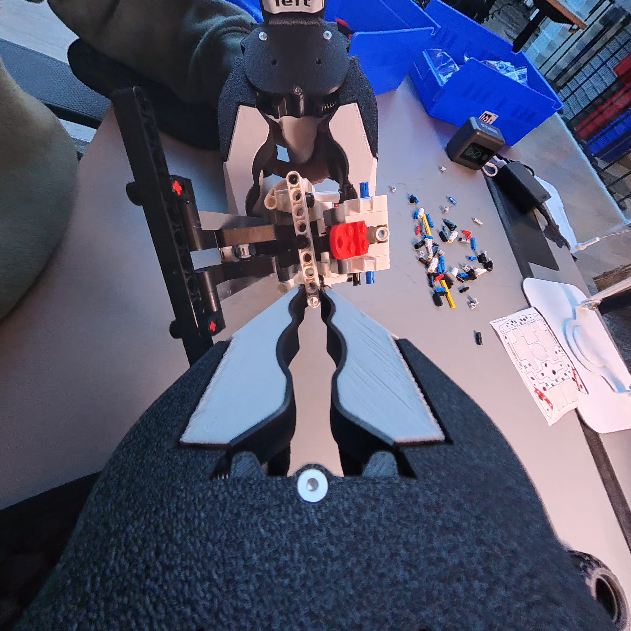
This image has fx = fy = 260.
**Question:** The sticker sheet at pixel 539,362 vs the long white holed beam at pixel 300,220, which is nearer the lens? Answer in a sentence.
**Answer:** Between the sticker sheet at pixel 539,362 and the long white holed beam at pixel 300,220, the lens is nearest to the long white holed beam.

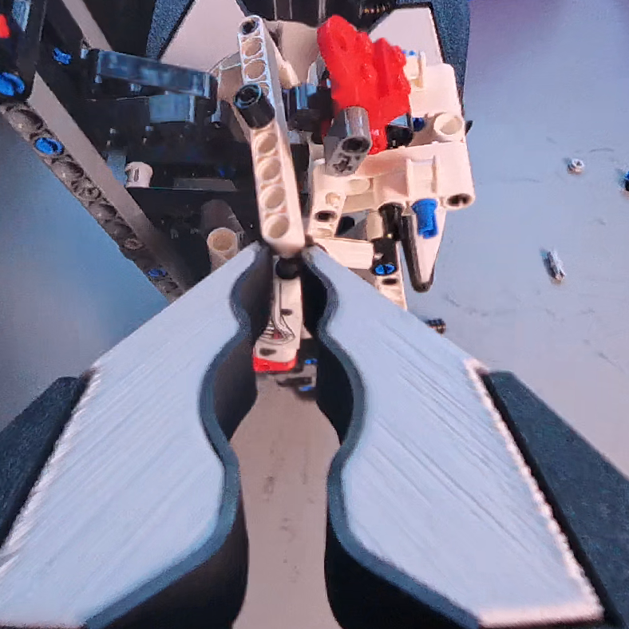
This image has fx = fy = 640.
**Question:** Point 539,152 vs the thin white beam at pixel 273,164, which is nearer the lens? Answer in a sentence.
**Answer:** Between point 539,152 and the thin white beam at pixel 273,164, the lens is nearest to the thin white beam at pixel 273,164.

